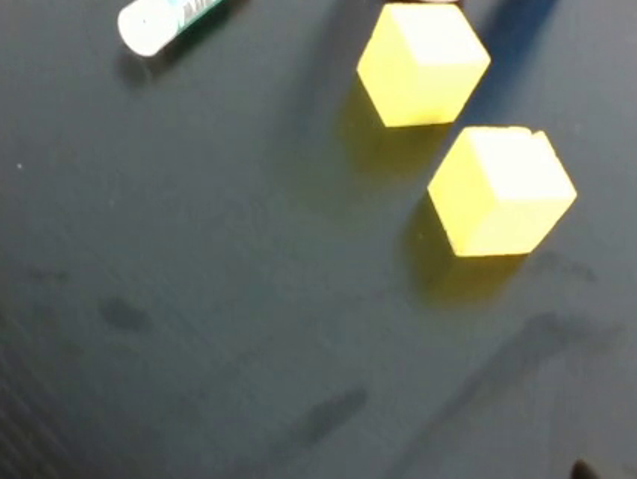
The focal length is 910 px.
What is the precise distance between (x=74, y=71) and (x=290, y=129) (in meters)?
0.088

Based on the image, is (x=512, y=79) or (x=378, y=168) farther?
(x=512, y=79)

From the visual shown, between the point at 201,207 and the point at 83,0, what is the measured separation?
4.54 inches

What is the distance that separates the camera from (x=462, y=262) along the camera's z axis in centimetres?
35.6

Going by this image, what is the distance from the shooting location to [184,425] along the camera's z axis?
272 millimetres

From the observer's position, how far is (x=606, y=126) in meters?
0.449

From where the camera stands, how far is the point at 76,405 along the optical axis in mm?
264

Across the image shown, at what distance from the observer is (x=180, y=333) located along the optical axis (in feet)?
0.958

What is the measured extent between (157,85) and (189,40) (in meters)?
0.035

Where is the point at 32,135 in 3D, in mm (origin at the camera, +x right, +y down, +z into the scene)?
(-103, -38, 325)

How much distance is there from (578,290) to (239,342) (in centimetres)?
14.6

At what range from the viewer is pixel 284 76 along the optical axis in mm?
393

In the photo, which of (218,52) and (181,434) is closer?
(181,434)

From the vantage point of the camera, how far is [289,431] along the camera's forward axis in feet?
0.929

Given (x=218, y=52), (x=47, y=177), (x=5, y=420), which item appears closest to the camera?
(x=5, y=420)

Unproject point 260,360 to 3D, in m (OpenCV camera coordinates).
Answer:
(-0.019, 0.040, 0.296)

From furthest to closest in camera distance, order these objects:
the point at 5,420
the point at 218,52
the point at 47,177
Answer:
the point at 218,52, the point at 47,177, the point at 5,420

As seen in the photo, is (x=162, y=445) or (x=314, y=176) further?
(x=314, y=176)

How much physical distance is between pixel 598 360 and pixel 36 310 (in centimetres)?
20.4

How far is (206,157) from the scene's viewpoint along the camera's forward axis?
346mm

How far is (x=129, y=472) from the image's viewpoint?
0.844ft

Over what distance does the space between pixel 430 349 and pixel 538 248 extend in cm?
7.9

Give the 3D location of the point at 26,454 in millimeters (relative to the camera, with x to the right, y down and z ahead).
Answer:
(-82, 60, 251)
